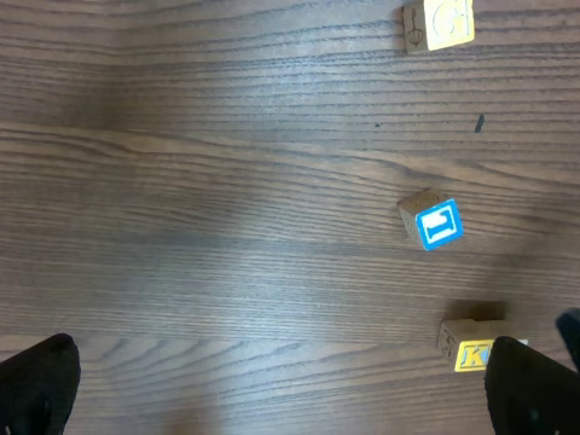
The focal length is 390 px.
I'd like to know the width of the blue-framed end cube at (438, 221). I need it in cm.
I'd say 3 centimetres.
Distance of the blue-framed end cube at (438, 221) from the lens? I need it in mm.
275 millimetres.
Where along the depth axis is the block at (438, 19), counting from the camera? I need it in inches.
Its depth is about 9 inches.
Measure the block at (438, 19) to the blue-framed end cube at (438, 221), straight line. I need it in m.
approx 0.13 metres
